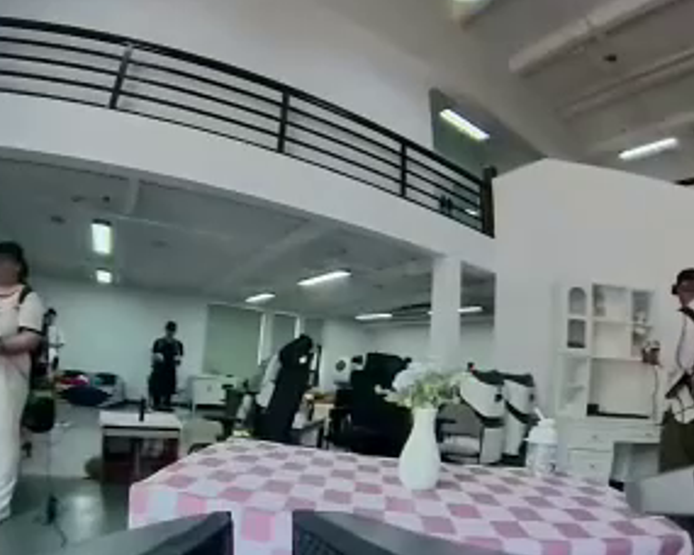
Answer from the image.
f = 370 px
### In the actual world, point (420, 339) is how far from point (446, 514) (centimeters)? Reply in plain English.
From point (420, 339) to point (446, 514) it is 537.9 cm.

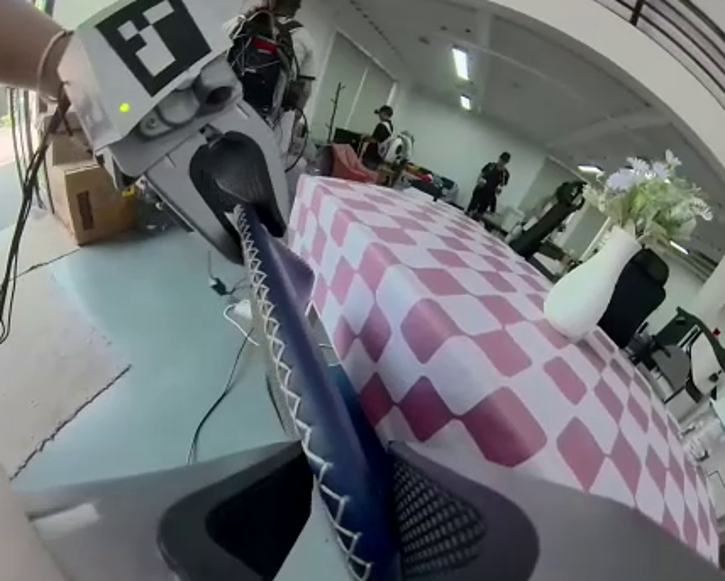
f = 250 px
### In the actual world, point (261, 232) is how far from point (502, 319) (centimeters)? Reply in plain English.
From point (261, 232) to point (502, 319) it is 33.4 cm.

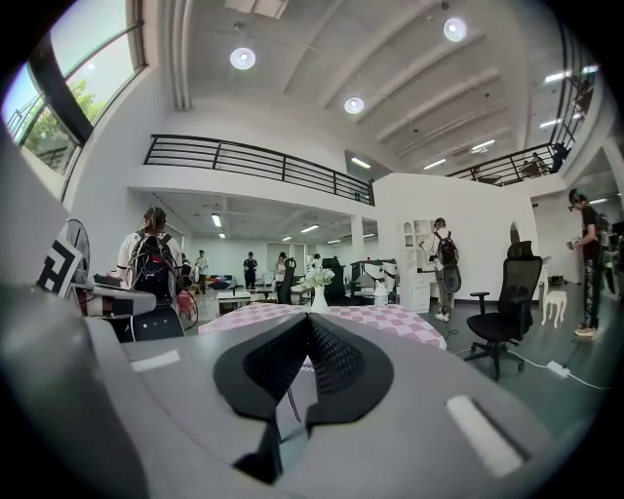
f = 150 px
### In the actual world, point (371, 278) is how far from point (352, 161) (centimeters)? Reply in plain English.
From point (371, 278) to point (352, 161) it is 360.1 cm.

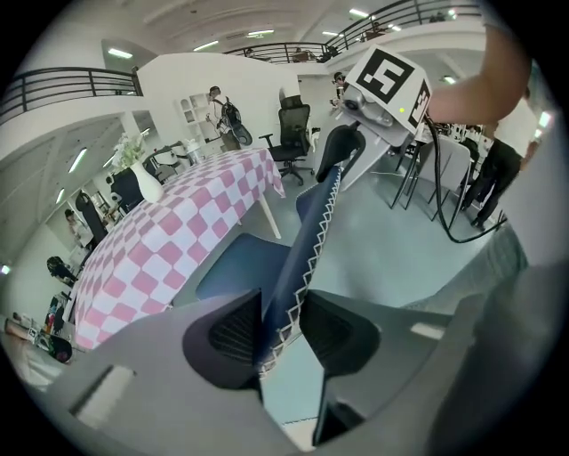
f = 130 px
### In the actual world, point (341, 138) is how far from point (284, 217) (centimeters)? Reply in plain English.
From point (341, 138) to point (284, 217) it is 118.6 cm.

